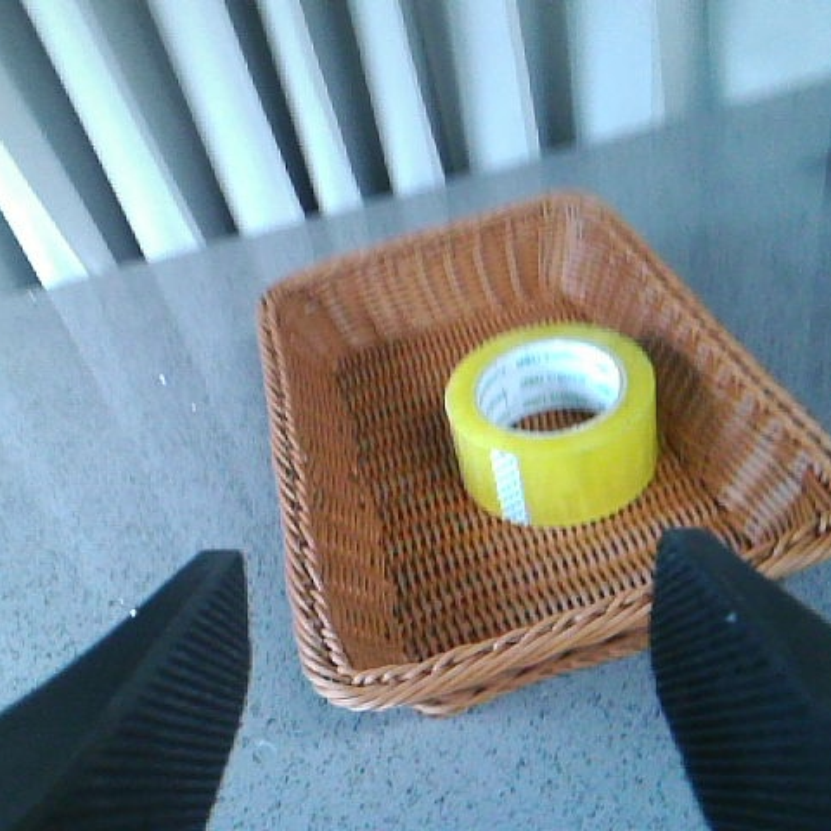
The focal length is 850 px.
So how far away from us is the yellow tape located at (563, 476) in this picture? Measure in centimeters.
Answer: 41.1 centimeters.
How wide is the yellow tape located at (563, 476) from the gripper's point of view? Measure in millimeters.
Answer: 103 millimeters.
